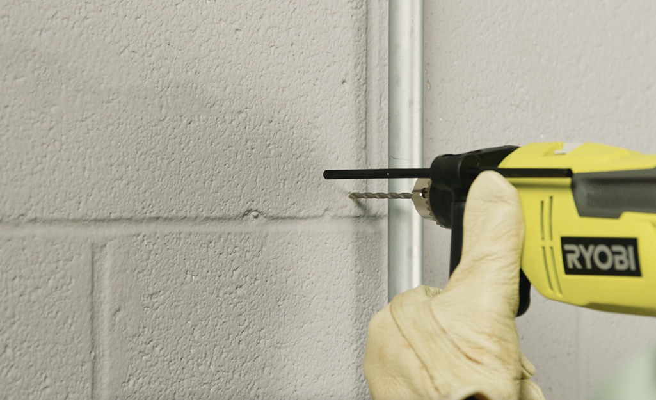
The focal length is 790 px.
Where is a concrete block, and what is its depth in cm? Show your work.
Pixel: (240, 313)
Endpoints: (103, 326), (384, 299)
Span in pixels = √((384 - 103)² + (326 - 299)²) = 282 px
Physical span ≈ 19.9 cm
Distance = focal length · physical span / span in pixels = 790 · 19.9 / 282 = 55.7 cm
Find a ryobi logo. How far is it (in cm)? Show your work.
Pixel: (601, 256)
Endpoints: (562, 254), (637, 258)
Span in pixels = √((637 - 562)² + (258 - 254)²) = 75 px
Physical span ≈ 3.8 cm
Distance = focal length · physical span / span in pixels = 790 · 3.8 / 75 = 40.0 cm
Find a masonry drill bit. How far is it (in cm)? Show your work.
Pixel: (379, 195)
Endpoints: (348, 195), (411, 195)
Span in pixels = 411 - 348 = 63 px
Physical span ≈ 4.5 cm
Distance = focal length · physical span / span in pixels = 790 · 4.5 / 63 = 56.4 cm
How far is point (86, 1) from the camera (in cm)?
50.2
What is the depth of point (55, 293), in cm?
49.5
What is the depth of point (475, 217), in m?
0.439
